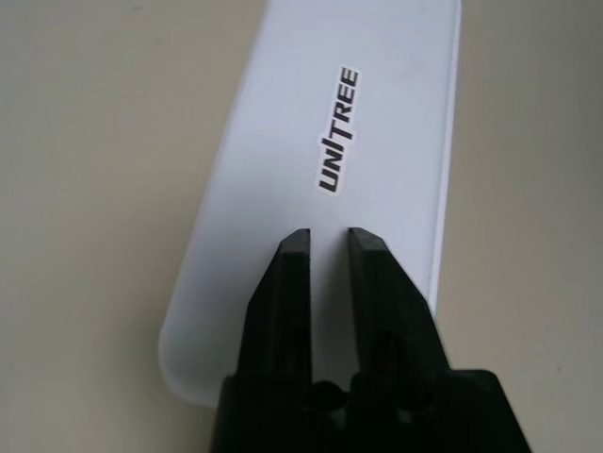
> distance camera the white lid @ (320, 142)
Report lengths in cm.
~13.5 cm
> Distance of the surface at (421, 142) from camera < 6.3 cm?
no
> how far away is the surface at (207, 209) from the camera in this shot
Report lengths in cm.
~12.8 cm
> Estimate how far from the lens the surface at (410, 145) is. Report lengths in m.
~0.138 m
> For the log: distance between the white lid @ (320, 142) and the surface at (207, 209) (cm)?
~4.7 cm
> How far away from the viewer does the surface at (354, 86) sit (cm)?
~14.3 cm
